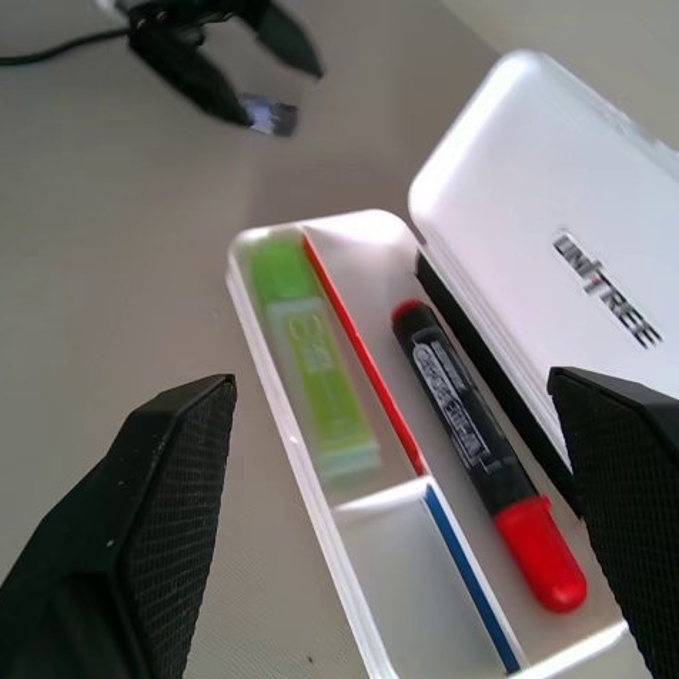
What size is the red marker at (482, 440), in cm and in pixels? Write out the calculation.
Real size: about 12.6 cm
Edges: (407, 301), (574, 608)
Size in the image = sqrt((574 - 407)^2 + (608 - 301)^2) = 349 px
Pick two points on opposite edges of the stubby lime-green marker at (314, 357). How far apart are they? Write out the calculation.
Real size: about 2.3 cm
Edges: (282, 370), (336, 349)
Size in the image = sqrt((336 - 282)^2 + (370 - 349)^2) = 58 px
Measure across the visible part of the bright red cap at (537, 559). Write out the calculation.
Real size: about 1.7 cm
Edges: (519, 568), (566, 545)
Size in the image = sqrt((566 - 519)^2 + (568 - 545)^2) = 52 px
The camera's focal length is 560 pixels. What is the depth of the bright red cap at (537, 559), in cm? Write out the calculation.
Distance from the camera = focal length * real size / size in the image = 560 * 1.7 / 52 = 18.3 cm
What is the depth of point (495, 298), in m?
0.232
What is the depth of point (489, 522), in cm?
19.3
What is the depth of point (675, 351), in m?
0.170
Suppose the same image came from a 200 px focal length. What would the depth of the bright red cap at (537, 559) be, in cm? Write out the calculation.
Distance from the camera = focal length * real size / size in the image = 200 * 1.7 / 52 = 6.5 cm
